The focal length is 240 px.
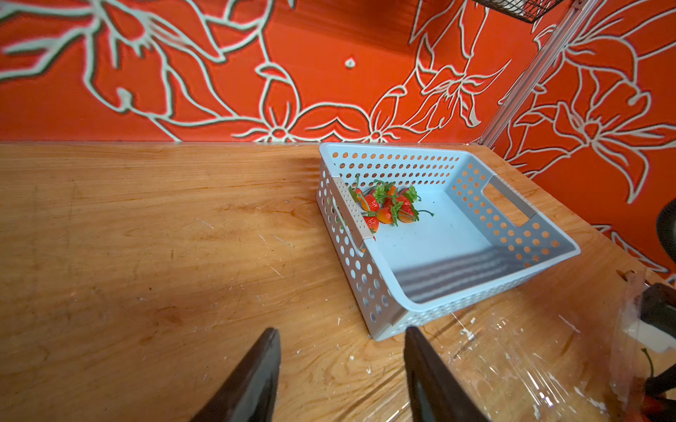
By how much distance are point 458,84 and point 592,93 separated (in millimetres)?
326

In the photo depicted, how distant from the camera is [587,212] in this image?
60.3cm

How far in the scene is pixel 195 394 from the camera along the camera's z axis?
6.57 inches

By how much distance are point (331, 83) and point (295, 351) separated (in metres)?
0.392

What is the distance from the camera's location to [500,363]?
24.8cm

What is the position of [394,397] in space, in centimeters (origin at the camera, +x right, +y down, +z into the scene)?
(4.5, 15.2, 20.0)

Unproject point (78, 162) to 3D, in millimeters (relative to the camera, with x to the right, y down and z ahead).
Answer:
(-305, -46, 275)

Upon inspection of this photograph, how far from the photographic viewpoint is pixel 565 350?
0.931ft

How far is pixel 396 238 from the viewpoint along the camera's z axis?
333 mm

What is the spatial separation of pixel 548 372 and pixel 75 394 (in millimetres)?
413

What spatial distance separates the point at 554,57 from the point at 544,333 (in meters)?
0.675

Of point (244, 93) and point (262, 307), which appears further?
point (244, 93)

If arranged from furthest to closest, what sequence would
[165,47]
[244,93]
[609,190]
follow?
[609,190] → [244,93] → [165,47]

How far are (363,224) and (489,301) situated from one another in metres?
0.209

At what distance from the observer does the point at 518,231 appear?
352 millimetres

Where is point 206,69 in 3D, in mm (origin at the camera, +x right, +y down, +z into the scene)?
(-188, -177, 331)

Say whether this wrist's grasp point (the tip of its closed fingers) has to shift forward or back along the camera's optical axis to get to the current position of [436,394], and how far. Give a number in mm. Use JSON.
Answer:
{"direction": "back", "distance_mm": 31}

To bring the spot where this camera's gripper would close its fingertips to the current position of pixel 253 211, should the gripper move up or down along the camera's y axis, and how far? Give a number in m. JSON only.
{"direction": "up", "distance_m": 0.043}

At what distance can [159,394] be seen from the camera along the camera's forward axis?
0.162m

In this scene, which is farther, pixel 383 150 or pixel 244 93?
pixel 244 93

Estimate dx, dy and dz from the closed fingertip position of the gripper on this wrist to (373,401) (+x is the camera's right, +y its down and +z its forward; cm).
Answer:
(2.6, 10.1, 9.8)

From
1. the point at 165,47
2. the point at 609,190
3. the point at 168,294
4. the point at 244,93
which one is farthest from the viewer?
the point at 609,190

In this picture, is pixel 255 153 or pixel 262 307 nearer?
pixel 262 307

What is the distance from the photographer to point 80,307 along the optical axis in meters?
0.183

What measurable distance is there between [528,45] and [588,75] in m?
0.155

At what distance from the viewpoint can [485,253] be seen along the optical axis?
0.366 meters

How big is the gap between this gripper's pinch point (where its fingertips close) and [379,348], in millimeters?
155
